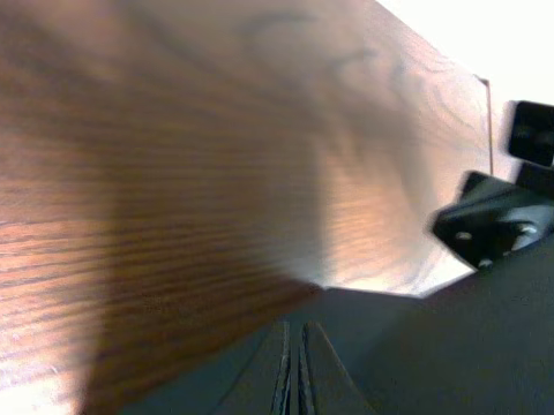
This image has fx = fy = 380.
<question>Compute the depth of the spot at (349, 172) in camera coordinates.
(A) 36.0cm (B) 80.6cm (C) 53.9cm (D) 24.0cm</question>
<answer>A</answer>
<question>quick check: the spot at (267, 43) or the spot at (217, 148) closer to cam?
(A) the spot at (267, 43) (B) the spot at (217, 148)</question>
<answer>B</answer>
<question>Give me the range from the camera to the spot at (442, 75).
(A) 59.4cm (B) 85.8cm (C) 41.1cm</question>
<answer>A</answer>
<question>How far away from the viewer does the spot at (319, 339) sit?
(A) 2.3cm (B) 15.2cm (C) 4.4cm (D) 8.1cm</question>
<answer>D</answer>
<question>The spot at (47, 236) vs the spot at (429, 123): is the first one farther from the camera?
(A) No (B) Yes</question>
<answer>A</answer>
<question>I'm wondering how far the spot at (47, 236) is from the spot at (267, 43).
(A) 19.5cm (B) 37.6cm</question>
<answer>A</answer>
